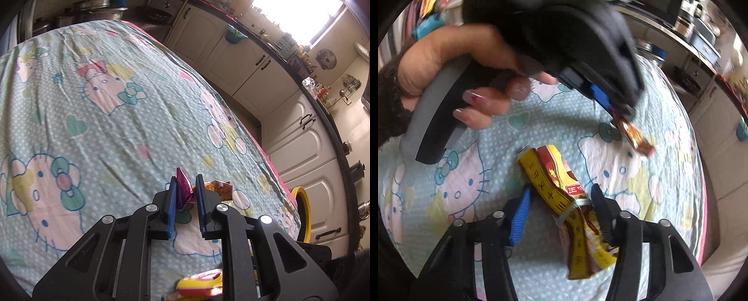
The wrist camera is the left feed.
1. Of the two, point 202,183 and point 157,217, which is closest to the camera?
point 157,217
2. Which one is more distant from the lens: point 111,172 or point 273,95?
point 273,95
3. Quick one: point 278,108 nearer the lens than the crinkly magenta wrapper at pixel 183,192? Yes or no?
no
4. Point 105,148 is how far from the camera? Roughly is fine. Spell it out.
one hundred twenty-three millimetres
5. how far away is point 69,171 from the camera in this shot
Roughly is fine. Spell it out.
ninety-seven millimetres
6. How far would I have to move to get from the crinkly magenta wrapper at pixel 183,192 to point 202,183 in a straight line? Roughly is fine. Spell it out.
seventeen millimetres
